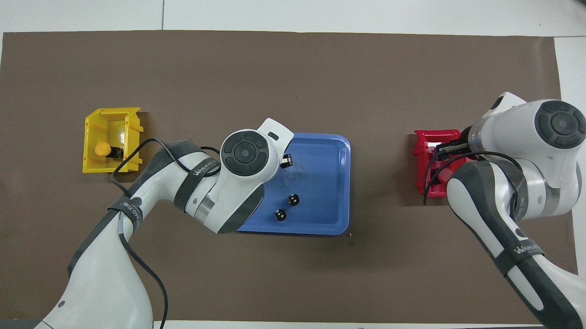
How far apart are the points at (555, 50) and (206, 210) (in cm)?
104.8
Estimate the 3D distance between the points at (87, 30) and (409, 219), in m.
1.060
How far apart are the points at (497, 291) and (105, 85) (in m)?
1.201
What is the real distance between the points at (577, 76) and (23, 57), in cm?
157.2
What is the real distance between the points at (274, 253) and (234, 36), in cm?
61.7
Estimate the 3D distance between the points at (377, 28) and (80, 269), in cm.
89.6
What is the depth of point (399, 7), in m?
0.912
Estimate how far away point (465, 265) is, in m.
0.821
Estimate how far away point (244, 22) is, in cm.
90.5
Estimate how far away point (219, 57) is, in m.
0.890
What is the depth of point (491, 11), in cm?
91.3
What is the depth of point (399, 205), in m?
0.844
